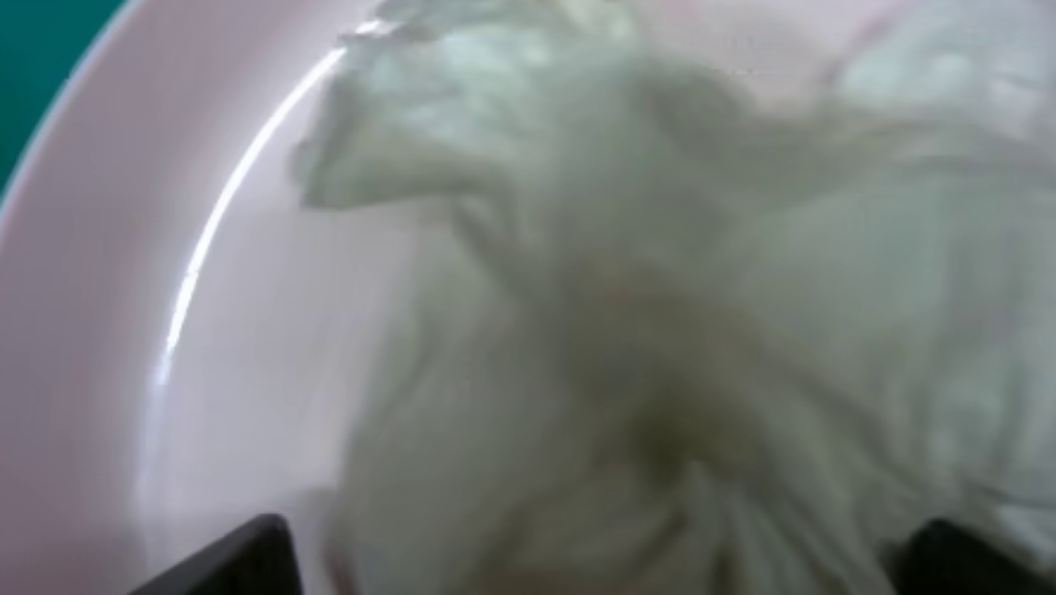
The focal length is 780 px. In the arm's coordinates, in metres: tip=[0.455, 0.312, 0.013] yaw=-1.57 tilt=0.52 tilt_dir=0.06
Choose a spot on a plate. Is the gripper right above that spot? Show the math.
Plate: pixel (170, 326)
Going straight down, the gripper lands at: (597, 549)
Error right in the image ≈ -0.059 m
Error up in the image ≈ 0.029 m
Image right, in the arm's axes = (cos(yaw), sin(yaw)) = (cos(-1.57), sin(-1.57)) = (0.001, -1.000)
Image up, in the arm's axes = (-sin(yaw), cos(yaw)) = (1.000, 0.001)
Move = error right × image right + error up × image up = -0.059 × (0.001, -1.000) + 0.029 × (1.000, 0.001) = (0.029, 0.059) m
New position = tip + move = (0.455, 0.312) + (0.029, 0.059) = (0.484, 0.371) m
Distance to move = √(0.029² + 0.059²) = 0.066 m
Lined up (within 0.02 m)? 0.066 ≥ 0.02, so no
